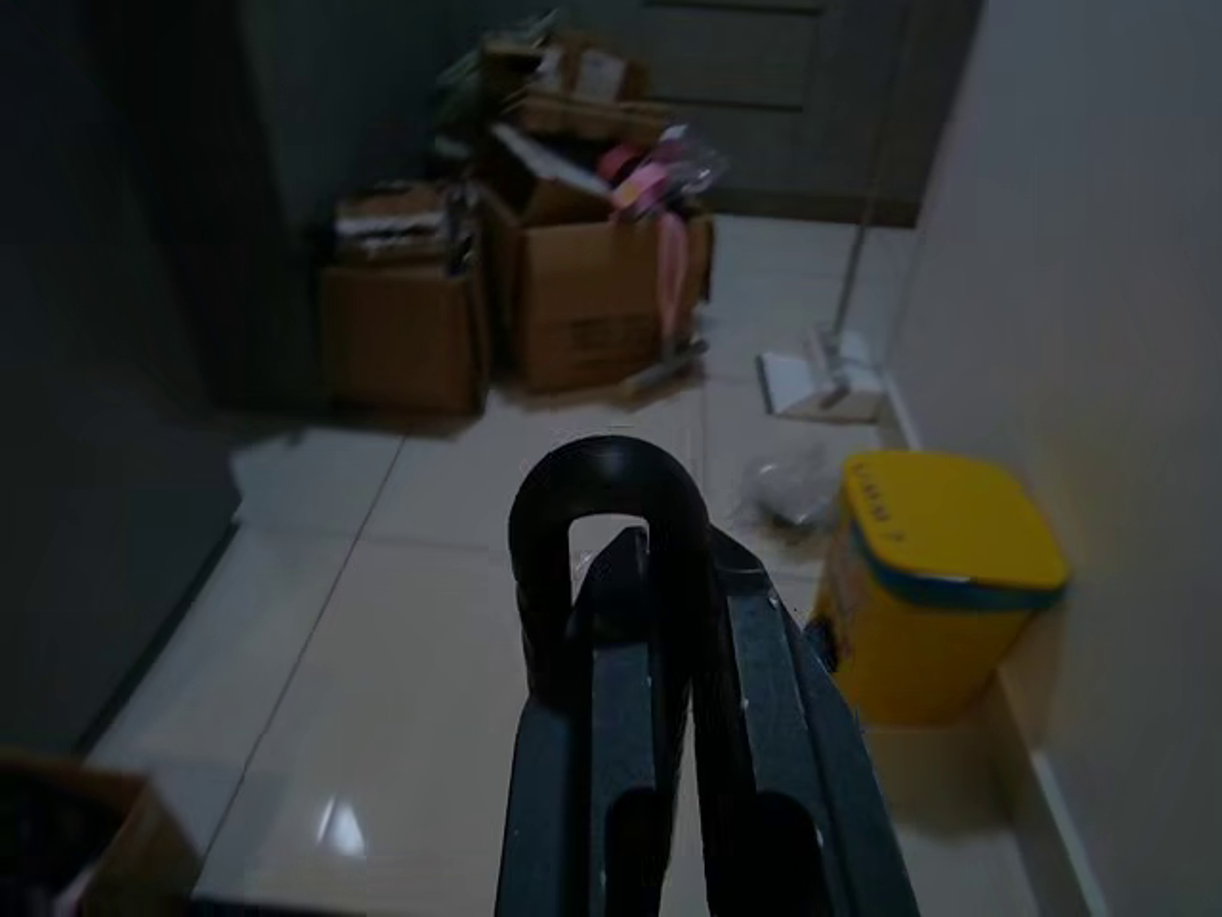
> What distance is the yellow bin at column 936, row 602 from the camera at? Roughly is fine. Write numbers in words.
Eighty-one centimetres.
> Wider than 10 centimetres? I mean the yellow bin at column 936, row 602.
Yes.
